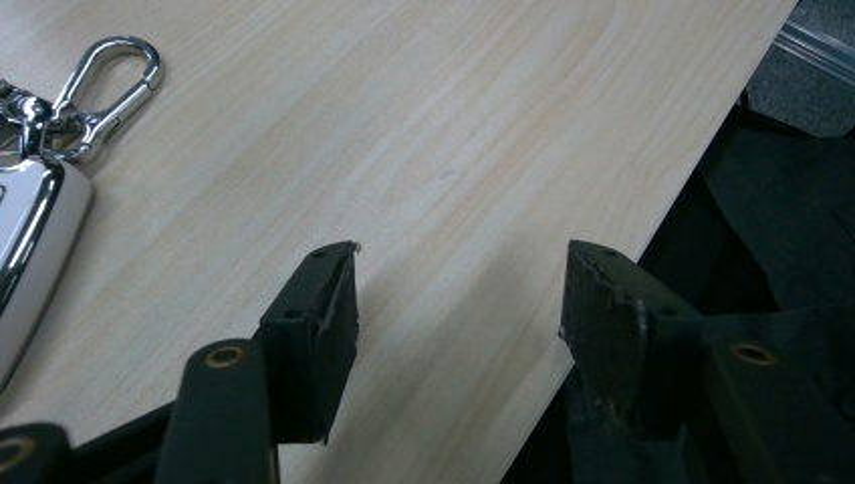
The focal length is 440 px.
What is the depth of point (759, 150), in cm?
26.0
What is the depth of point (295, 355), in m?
0.068
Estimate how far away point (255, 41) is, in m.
0.143
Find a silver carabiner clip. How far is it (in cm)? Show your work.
Position in the image: (99, 126)
Opposite edges: (44, 151), (148, 44)
Size in pixels = √((148 − 44)² + (151 − 44)²) = 149 px
Actual size ≈ 4.5 cm
Depth = focal length × actual size ÷ size in pixels = 440 × 4.5 ÷ 149 = 13.3 cm
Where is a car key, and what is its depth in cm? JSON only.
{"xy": [45, 190], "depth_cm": 10.8}
